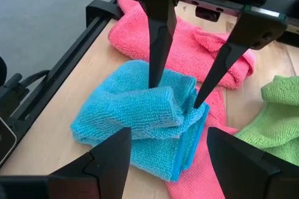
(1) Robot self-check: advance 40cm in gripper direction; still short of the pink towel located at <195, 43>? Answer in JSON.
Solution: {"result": false}
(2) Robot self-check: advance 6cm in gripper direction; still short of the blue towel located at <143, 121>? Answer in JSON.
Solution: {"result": false}
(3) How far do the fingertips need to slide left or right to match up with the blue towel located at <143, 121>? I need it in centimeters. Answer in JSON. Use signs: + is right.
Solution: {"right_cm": -1.9}
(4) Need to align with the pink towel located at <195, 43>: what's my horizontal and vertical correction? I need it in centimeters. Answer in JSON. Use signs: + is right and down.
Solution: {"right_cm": 4.9, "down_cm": -3.4}
